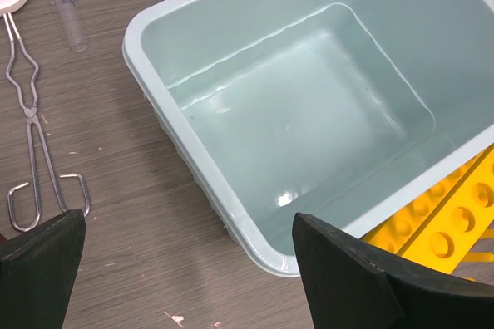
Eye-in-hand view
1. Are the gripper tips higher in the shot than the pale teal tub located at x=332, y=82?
No.
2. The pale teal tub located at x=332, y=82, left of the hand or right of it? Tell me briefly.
Right for the pale teal tub located at x=332, y=82.
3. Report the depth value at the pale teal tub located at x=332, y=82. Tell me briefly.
42.1 cm.
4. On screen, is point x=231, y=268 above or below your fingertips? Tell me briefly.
In the photo, point x=231, y=268 is below the fingertips.
